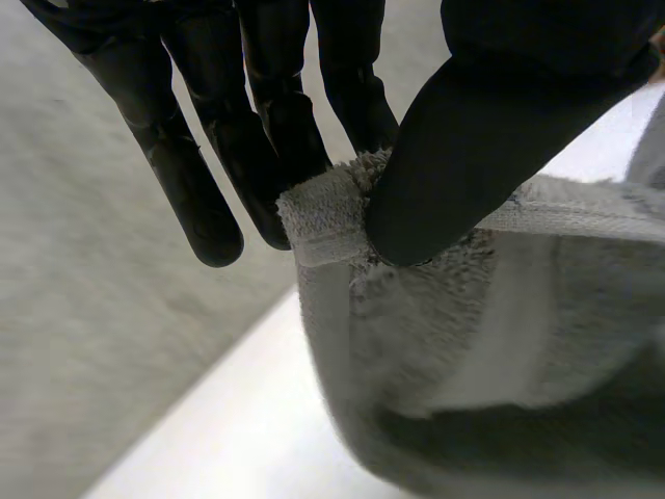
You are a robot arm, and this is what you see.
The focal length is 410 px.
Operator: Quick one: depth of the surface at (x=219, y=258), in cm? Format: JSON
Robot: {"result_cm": 12.9}
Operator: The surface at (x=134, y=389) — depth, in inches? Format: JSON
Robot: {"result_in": 22.5}
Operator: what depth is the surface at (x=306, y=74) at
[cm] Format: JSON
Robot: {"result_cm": 76.1}
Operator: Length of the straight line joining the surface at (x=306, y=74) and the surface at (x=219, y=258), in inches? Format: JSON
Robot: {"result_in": 28.2}
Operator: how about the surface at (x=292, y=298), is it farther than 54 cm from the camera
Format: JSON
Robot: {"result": true}
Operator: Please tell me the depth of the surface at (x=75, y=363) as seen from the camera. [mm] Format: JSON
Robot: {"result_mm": 532}
